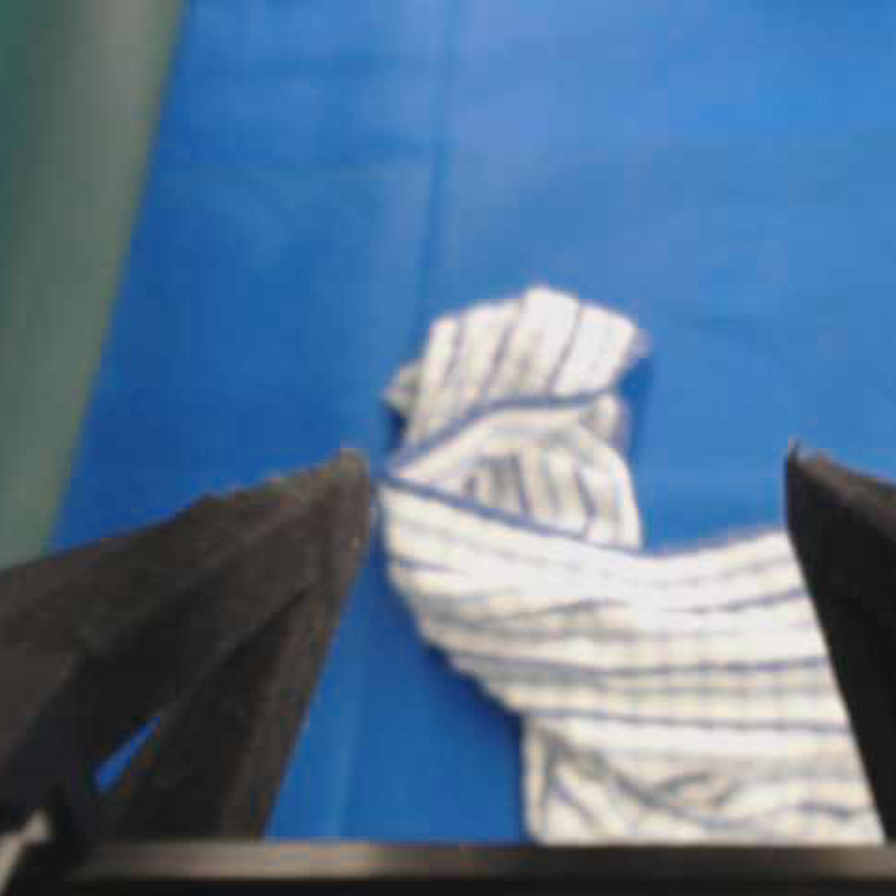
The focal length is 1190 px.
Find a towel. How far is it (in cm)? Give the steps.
Position in the image: (598, 637)
Edges: (474, 681), (740, 536)
Size in pixels = √((740 − 474)² + (681 − 536)²) = 303 px
Physical size ≈ 12.3 cm
Depth = focal length × physical size / size in pixels = 1190 × 12.3 / 303 = 48.3 cm
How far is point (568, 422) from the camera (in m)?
0.510
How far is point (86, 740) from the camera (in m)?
0.092
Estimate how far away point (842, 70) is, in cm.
60.1
